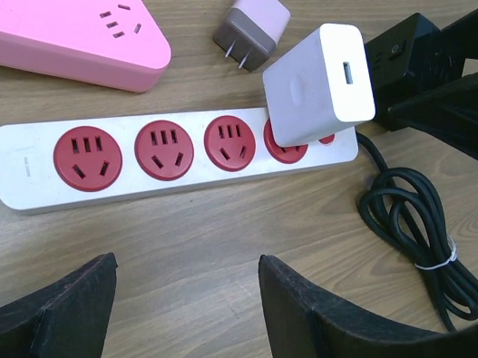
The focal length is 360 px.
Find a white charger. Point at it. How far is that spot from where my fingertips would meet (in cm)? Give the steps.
Where the fingertips would meet: pixel (187, 261), depth ≈ 14.9 cm
White charger: pixel (318, 83), depth ≈ 19.3 cm
Forward = object depth - fingertip depth = 19.3 - 14.9 = 4.4 cm
Right of the fingertips ≈ 7.0 cm
Down from the fingertips ≈ -9.2 cm
Total distance = sqrt(forward^2 + right^2 + down^2) = sqrt(4.4^2 + 7.0^2 + (-9.2)^2) = 12.4 cm
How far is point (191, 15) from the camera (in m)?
0.256
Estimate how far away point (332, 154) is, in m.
0.262
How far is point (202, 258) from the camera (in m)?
0.251
